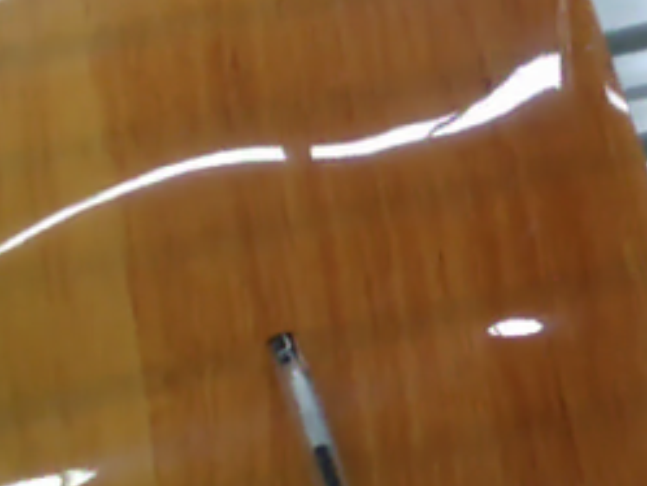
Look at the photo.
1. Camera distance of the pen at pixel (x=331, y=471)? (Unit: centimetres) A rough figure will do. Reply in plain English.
The range from the camera to the pen at pixel (x=331, y=471) is 33 centimetres.
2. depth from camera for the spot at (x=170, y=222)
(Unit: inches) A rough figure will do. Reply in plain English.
Seen from the camera, the spot at (x=170, y=222) lies at a depth of 15 inches.
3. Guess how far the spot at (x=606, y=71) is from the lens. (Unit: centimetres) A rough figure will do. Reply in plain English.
From where the picture was taken, the spot at (x=606, y=71) is about 38 centimetres away.
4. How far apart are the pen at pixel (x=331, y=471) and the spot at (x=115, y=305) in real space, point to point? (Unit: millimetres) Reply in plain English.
Going straight from the pen at pixel (x=331, y=471) to the spot at (x=115, y=305) covers 85 millimetres.
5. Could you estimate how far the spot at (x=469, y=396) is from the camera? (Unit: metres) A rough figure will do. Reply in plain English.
From the viewpoint of this photo, the spot at (x=469, y=396) is 0.34 metres away.
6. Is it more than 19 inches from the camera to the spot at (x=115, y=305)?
No
